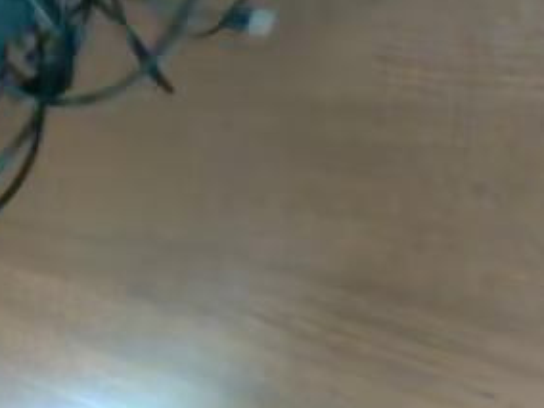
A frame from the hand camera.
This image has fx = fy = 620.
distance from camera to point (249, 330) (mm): 437
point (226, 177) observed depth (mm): 466
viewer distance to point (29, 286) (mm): 565
